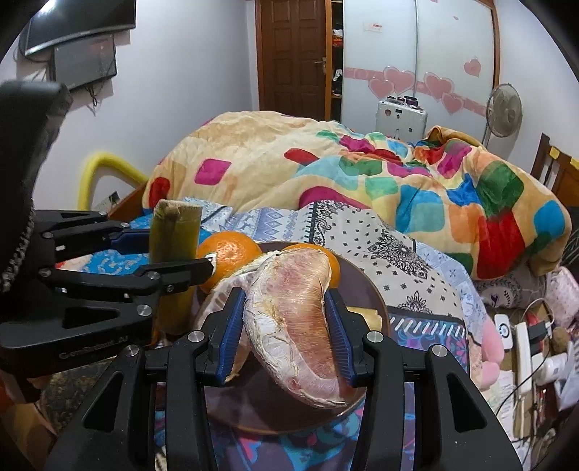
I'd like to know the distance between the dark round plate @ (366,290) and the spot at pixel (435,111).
approximately 198 centimetres
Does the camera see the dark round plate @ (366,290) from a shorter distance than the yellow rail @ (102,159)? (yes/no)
yes
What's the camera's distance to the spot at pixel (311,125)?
approximately 80 centimetres
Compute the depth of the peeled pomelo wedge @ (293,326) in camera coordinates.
approximately 10 centimetres
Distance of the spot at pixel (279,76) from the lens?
approximately 209 centimetres
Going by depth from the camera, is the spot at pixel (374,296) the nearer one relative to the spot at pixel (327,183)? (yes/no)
yes
